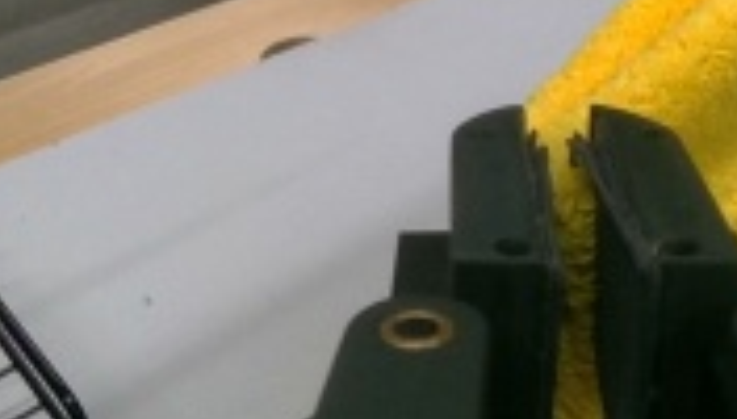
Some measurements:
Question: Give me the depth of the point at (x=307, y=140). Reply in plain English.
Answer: 42.7 cm or so.

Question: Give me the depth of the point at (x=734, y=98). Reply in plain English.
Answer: 11.5 cm or so.

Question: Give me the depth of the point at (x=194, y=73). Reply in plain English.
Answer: 50.1 cm or so.

